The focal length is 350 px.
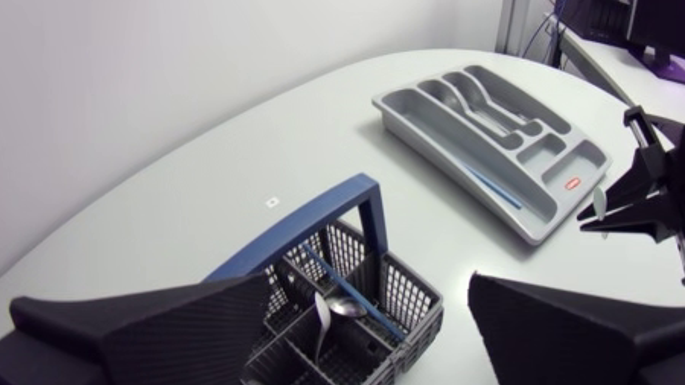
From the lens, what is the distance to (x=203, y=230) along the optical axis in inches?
18.87

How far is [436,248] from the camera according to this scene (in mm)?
426

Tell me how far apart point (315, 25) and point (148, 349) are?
2.495ft

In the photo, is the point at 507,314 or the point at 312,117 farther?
the point at 312,117

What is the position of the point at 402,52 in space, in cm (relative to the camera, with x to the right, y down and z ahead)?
(15.2, -36.6, 83.8)

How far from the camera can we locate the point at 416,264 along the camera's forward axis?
0.41 metres

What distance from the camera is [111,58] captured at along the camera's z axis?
0.46m

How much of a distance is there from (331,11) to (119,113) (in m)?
0.49

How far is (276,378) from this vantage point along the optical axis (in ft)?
0.90

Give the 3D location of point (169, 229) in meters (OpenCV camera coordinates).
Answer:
(-0.269, 0.055, 0.486)

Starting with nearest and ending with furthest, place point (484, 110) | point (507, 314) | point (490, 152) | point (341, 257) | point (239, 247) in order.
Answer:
point (507, 314), point (341, 257), point (239, 247), point (490, 152), point (484, 110)

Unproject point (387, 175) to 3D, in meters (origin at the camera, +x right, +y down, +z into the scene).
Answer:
(0.069, -0.026, 0.526)

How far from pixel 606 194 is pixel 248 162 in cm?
51.9

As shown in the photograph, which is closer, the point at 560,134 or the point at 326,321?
the point at 326,321

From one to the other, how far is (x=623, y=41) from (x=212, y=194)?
58.10 inches

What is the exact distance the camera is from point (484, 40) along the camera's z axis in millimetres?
1156

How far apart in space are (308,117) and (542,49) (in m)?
1.33

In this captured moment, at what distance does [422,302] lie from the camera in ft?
0.92

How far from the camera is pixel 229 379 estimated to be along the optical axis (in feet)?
0.28

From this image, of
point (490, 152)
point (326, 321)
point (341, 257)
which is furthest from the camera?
point (490, 152)

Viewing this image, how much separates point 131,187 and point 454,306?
0.57 metres

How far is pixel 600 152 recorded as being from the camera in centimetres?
48.5

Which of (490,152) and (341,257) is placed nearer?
(341,257)
